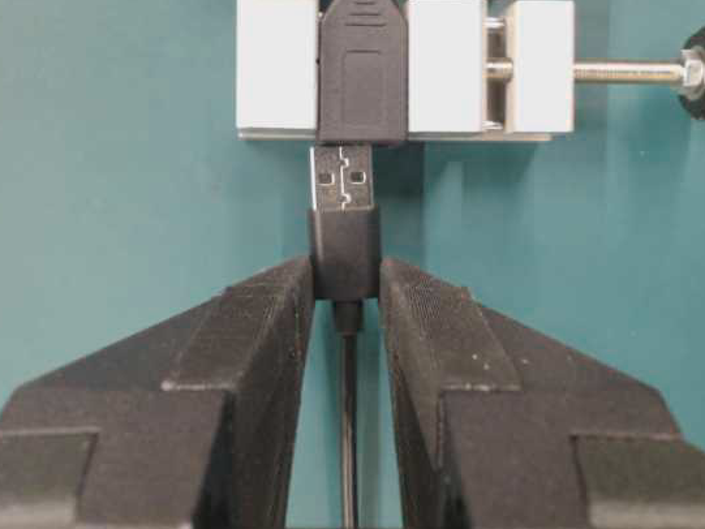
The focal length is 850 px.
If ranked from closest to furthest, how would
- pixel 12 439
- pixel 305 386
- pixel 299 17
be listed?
1. pixel 12 439
2. pixel 299 17
3. pixel 305 386

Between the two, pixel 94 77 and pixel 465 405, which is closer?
pixel 465 405

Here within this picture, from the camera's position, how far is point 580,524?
6.7cm

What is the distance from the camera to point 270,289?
129 mm

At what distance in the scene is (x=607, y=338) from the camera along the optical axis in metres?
0.184

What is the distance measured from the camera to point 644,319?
185 millimetres

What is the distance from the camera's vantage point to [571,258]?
0.601 feet

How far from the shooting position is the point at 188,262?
0.173 meters

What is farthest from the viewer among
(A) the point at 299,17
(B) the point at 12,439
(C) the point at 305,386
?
(C) the point at 305,386

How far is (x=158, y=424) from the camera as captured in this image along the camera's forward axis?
78 mm

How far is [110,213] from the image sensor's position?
17.1 centimetres

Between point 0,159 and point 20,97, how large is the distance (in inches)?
0.51

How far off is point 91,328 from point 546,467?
0.119 m

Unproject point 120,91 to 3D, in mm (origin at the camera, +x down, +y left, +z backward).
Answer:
(-35, 47, -171)

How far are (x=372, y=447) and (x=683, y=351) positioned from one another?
0.237ft

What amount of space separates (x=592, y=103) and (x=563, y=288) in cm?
4.0

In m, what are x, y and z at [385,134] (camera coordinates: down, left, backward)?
(-0.024, -0.006, -0.157)

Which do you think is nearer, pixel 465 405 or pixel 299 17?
pixel 465 405

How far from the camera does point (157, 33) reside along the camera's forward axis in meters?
0.171

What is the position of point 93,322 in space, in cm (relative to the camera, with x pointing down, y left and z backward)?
(1.2, 5.2, -17.1)

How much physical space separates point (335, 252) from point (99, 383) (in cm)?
8.5

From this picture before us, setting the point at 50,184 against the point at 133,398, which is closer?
the point at 133,398

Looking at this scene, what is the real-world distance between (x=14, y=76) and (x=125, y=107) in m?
0.022
